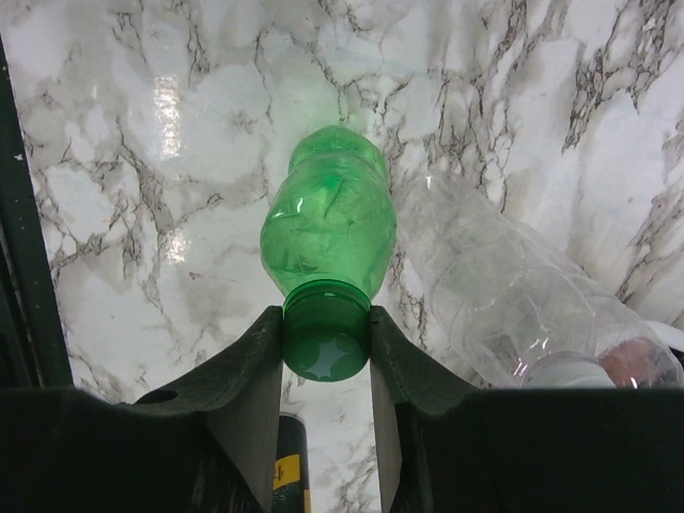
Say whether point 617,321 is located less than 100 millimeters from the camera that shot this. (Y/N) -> N
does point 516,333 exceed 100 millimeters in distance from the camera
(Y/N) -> Y
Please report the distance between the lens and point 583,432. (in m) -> It's roughly 0.032 meters from the lens.
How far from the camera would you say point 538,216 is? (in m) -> 0.340 meters from the camera.
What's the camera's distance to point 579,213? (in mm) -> Approximately 343 millimeters.
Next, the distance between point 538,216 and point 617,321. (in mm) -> Close to 143 millimeters.
